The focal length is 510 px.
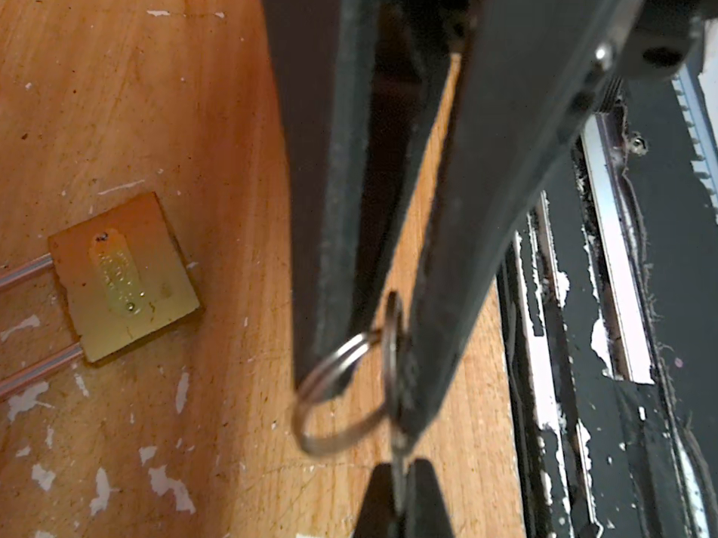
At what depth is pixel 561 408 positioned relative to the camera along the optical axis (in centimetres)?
23.2

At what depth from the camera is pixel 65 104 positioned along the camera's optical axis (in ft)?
0.861

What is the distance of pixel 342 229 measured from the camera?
7.3 cm

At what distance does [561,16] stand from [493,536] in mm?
202

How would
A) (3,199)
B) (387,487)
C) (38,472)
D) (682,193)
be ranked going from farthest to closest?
(682,193)
(3,199)
(38,472)
(387,487)

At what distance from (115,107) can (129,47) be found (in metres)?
0.037

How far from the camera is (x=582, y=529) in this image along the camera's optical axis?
21.8cm

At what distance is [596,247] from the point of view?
0.257 m

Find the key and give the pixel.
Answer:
(392,345)

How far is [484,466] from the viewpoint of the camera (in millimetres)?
219

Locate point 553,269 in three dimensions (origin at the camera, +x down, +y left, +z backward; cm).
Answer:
(-0.1, -9.9, -25.1)

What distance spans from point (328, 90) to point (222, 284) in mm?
181

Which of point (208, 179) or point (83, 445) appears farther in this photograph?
point (208, 179)

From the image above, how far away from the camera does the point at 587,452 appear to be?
0.225 metres

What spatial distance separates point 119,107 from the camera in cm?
26.3

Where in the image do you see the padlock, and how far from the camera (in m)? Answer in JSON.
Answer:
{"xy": [124, 283], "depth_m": 0.219}

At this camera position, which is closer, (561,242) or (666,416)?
(666,416)

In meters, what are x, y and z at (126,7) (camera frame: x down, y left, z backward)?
(-0.141, 0.132, -0.284)

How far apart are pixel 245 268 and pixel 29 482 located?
0.348 feet
